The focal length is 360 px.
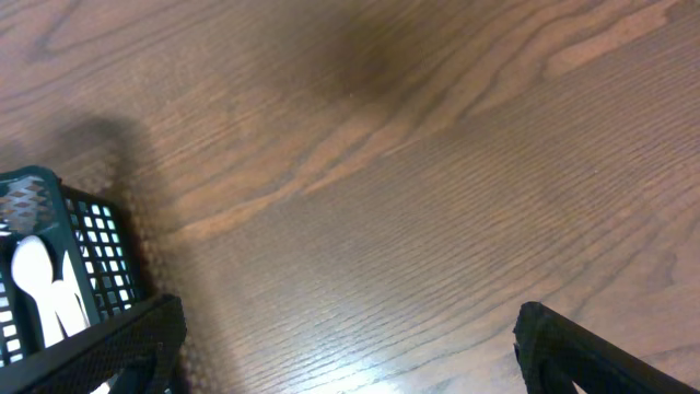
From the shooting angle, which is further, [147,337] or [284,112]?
[284,112]

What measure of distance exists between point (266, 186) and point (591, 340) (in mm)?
268

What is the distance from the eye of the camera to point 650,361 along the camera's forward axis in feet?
0.856

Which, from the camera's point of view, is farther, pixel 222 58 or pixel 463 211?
pixel 222 58

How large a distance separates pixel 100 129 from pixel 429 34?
0.316 meters

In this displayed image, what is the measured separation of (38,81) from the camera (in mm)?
347

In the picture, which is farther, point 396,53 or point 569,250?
point 396,53

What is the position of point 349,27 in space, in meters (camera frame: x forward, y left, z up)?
(0.312, -0.002, 0.148)

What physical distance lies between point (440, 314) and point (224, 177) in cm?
21.6

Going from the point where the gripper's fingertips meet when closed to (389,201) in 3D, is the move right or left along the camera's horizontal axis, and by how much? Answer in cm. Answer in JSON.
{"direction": "right", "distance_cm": 3.6}

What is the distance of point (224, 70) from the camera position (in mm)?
323

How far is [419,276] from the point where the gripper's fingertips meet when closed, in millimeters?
203

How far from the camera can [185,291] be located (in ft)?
1.016

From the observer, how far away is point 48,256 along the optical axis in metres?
0.311

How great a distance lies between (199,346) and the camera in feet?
0.998

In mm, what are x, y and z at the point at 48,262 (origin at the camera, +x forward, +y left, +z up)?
(309, 263, -59)

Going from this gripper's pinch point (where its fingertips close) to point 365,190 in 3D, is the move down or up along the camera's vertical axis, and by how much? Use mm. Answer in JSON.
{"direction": "up", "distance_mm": 39}

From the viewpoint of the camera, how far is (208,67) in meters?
0.325

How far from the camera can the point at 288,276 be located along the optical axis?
30.0 centimetres

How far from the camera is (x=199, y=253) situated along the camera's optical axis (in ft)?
1.021

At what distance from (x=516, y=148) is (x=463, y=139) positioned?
4.3cm

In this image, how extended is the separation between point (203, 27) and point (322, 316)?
11.14 inches

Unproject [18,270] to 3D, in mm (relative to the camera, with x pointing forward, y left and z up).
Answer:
(308, 288, -66)

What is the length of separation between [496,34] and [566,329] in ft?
0.933

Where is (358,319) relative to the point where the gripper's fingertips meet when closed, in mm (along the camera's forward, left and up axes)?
(195, -9, -66)
